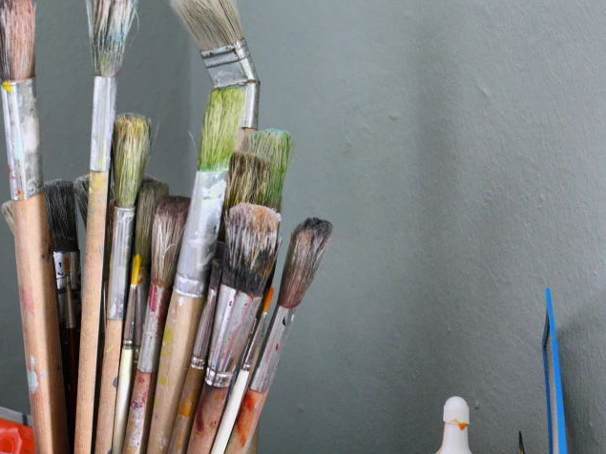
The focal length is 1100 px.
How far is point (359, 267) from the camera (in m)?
0.68
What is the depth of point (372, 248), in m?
0.67
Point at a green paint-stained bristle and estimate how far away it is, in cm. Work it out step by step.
Pixel: (129, 156)
Edge pixels: (125, 207), (133, 113)
Size in pixels = sqrt((133 - 125)**2 + (207 - 113)**2) = 94 px
True size ~ 4.8 cm
Depth = focal length * true size / size in pixels = 1100 * 4.8 / 94 = 56.2 cm
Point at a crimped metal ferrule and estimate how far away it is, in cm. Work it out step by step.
Pixel: (200, 233)
Edge pixels: (187, 296), (215, 171)
Size in pixels = sqrt((215 - 187)**2 + (296 - 171)**2) = 128 px
True size ~ 6.4 cm
Depth = focal length * true size / size in pixels = 1100 * 6.4 / 128 = 55.0 cm
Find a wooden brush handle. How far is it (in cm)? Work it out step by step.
Pixel: (39, 324)
Edge pixels: (28, 198), (52, 452)
Size in pixels = sqrt((52 - 28)**2 + (452 - 198)**2) = 255 px
True size ~ 13.2 cm
Depth = focal length * true size / size in pixels = 1100 * 13.2 / 255 = 56.9 cm
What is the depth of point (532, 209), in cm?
55.8
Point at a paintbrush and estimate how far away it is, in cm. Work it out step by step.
Pixel: (66, 282)
Edge pixels: (60, 179), (72, 441)
Size in pixels = sqrt((72 - 60)**2 + (441 - 179)**2) = 262 px
True size ~ 14.5 cm
Depth = focal length * true size / size in pixels = 1100 * 14.5 / 262 = 60.9 cm
